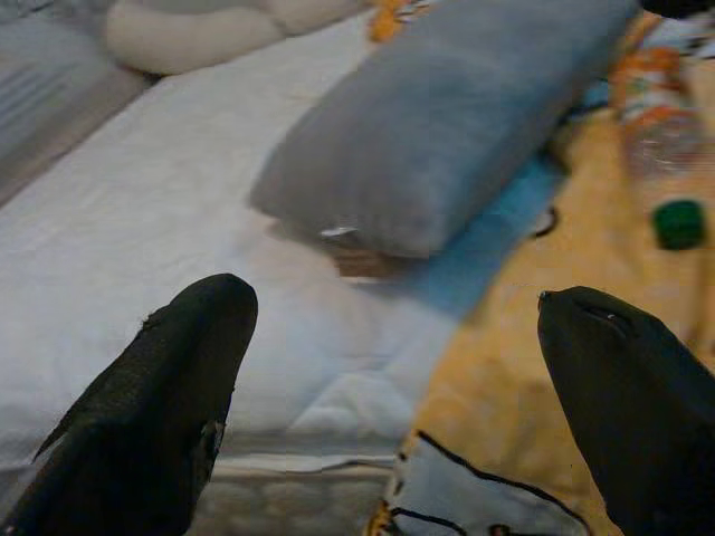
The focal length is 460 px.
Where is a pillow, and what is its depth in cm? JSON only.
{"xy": [448, 111], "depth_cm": 34.2}
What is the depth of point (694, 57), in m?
0.41
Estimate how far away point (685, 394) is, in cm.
6.3
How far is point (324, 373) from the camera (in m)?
0.39
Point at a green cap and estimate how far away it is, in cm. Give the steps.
Position in the image: (678, 225)
Endpoints: (675, 201), (681, 249)
Span in the image = sqrt((681 - 675)^2 + (249 - 201)^2) = 48 px
Real span: about 3.2 cm
Distance = focal length * real span / span in the image = 460 * 3.2 / 48 = 30.7 cm
